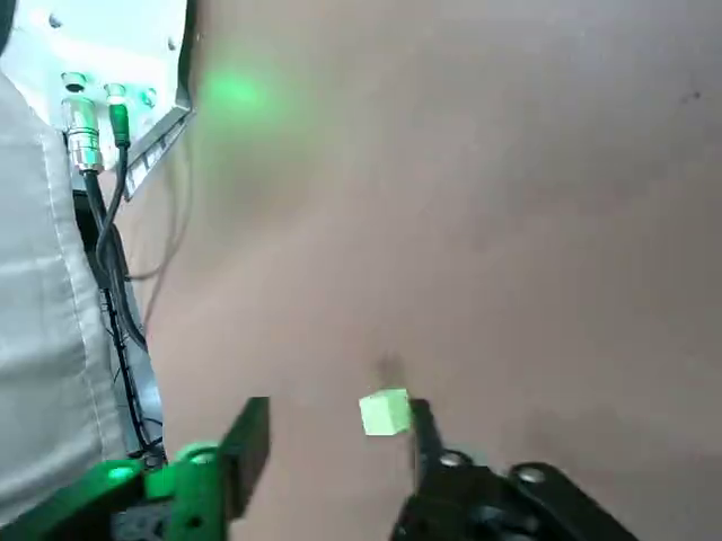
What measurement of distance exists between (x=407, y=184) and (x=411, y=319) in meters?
0.071

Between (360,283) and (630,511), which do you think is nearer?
(630,511)

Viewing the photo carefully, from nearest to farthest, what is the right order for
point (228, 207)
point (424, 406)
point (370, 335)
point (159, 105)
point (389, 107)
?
point (424, 406), point (389, 107), point (370, 335), point (228, 207), point (159, 105)

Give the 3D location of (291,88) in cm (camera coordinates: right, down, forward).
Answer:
(-4.7, -12.3, 28.5)

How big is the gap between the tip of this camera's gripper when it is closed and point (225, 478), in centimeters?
5.6

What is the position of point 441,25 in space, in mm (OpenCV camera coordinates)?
(38, -121, 210)

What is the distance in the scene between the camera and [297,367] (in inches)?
11.86

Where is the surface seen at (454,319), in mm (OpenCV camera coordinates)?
(45, 21, 217)

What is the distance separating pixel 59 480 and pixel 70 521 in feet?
2.282

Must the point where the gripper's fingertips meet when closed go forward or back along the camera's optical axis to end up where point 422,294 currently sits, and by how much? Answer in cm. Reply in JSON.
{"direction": "forward", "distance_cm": 7.2}

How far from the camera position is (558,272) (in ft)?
0.600

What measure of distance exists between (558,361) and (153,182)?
1.317 feet

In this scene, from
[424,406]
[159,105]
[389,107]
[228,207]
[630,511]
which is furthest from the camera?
[159,105]

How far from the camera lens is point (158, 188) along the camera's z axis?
1.400ft

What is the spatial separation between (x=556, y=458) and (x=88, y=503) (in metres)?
0.175

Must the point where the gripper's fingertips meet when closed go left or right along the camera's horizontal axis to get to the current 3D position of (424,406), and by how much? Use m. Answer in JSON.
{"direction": "right", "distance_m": 0.028}

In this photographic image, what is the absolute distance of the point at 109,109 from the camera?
1.340 ft

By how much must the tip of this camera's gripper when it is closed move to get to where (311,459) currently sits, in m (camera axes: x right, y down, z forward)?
(-0.026, 0.074, 0.141)

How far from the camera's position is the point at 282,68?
0.290 m

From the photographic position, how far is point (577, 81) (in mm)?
173

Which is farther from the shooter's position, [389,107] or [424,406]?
[389,107]

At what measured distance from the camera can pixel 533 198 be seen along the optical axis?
0.188 meters

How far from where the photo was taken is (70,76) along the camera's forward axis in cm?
35.3

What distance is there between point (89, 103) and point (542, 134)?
1.312ft

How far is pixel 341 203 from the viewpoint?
26.2cm

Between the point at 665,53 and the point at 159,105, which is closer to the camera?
the point at 665,53

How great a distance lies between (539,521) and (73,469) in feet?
2.455
